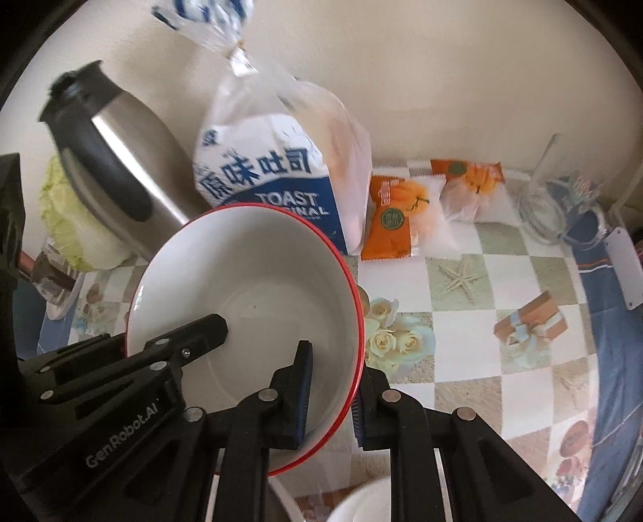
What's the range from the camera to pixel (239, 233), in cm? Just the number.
11.3
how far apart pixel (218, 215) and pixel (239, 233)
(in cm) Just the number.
1.4
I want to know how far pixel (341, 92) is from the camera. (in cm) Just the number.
21.4
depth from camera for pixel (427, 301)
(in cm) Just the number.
20.9
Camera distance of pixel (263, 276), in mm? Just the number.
139
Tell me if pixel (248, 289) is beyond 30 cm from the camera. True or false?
False.
